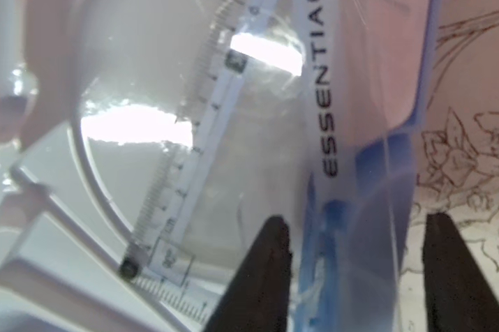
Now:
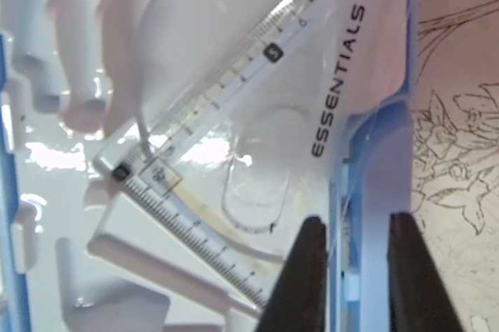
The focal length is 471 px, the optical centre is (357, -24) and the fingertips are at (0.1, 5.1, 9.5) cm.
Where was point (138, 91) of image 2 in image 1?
[74, 89]
